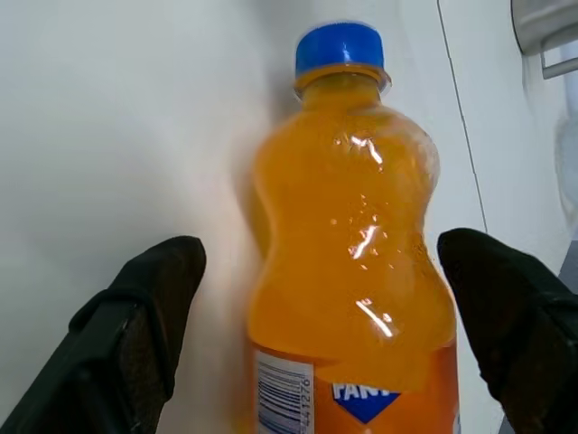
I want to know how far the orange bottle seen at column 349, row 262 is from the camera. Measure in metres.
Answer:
roughly 0.092 meters
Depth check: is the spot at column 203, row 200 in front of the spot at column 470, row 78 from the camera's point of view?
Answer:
yep
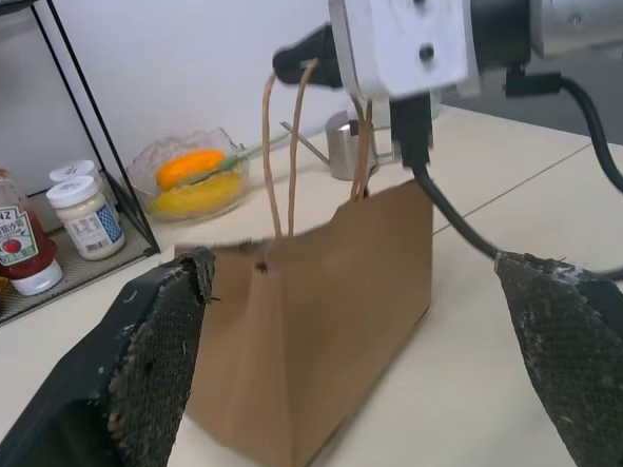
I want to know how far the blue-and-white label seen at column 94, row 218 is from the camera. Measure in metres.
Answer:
roughly 0.509 meters
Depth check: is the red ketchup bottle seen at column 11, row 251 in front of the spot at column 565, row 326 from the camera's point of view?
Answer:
nope
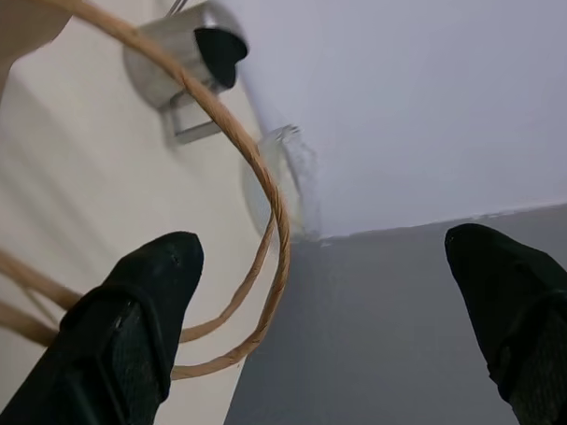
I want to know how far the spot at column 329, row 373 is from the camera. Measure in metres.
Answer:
roughly 0.457 meters
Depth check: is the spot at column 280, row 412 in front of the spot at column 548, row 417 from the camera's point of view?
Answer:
nope
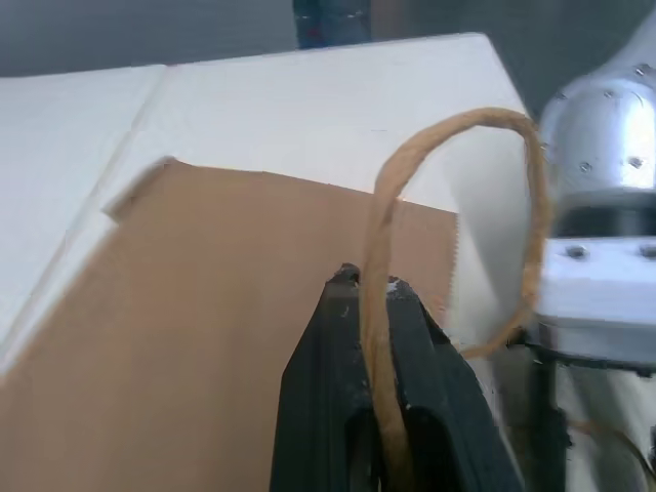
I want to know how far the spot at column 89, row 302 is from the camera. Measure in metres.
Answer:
roughly 0.253 meters
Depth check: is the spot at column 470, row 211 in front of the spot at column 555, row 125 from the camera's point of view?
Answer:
nope
